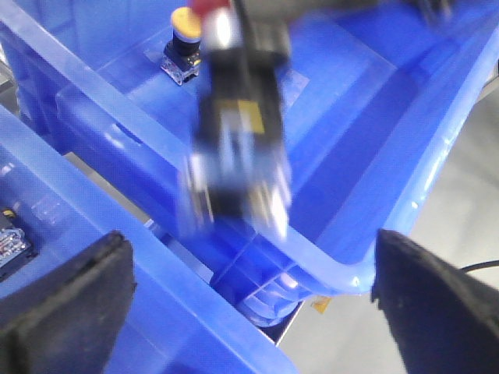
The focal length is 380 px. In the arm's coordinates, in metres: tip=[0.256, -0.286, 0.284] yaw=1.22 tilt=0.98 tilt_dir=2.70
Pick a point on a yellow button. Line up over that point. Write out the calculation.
Yellow button: at (185, 23)
Going straight down, the gripper lands at: (219, 341)
Gap right in the image: about -0.047 m
Gap up in the image: about 0.316 m
Image right, in the arm's axes = (cos(yaw), sin(yaw)) = (cos(1.22), sin(1.22)) = (0.344, 0.939)
Image up, in the arm's axes = (-sin(yaw), cos(yaw)) = (-0.939, 0.344)
Move = gap right * image right + gap up * image up = -0.047 * (0.344, 0.939) + 0.316 * (-0.939, 0.344) = (-0.313, 0.065) m
Target = tip + move = (0.256, -0.286) + (-0.313, 0.065) = (-0.057, -0.221) m
Length of the move = sqrt((-0.313)^2 + 0.065^2) = 0.320 m
Lined up before moving (within 0.02 m)? 0.320 >= 0.02, so no
